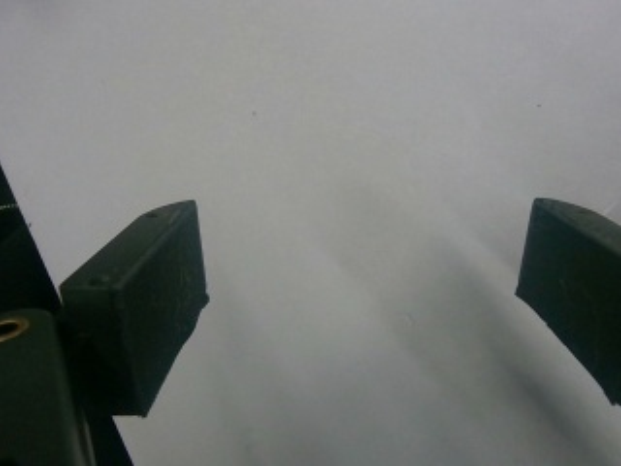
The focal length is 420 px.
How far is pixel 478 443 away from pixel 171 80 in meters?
0.199

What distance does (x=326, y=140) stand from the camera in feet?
0.549

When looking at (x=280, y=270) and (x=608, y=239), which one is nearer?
(x=608, y=239)

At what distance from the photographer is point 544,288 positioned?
89mm

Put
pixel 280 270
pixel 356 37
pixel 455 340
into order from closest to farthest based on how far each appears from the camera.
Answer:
pixel 455 340, pixel 280 270, pixel 356 37

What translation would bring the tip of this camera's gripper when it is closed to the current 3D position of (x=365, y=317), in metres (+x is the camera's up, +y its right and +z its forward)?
(-0.021, 0.003, 0.026)

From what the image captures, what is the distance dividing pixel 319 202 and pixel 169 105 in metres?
0.096

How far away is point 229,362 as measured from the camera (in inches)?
5.81

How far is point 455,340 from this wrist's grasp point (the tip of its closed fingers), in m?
0.042

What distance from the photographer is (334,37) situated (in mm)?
185

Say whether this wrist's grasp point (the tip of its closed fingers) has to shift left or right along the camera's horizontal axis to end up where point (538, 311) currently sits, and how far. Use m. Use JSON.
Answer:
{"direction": "right", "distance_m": 0.037}

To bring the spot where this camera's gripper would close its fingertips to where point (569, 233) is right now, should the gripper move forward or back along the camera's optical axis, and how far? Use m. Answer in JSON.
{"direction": "back", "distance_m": 0.031}

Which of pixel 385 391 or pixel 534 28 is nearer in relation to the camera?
pixel 385 391

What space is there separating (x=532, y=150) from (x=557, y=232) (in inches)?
2.59

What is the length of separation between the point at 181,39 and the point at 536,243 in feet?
0.655

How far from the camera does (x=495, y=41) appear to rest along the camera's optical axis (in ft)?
0.519

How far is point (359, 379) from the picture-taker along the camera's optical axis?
0.131 metres

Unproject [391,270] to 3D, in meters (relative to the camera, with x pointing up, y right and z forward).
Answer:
(-0.013, 0.027, 0.140)

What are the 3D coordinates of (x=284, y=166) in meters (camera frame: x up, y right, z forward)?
(0.027, -0.010, 0.169)

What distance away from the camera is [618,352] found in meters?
0.069

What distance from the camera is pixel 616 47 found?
142 mm

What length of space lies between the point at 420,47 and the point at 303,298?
111mm

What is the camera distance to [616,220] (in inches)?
4.82

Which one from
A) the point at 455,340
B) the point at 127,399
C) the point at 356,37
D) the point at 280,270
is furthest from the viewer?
the point at 356,37

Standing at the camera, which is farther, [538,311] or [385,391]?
[385,391]

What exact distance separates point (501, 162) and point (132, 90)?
0.178 meters

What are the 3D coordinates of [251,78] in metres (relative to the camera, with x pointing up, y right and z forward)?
(0.070, -0.027, 0.193)
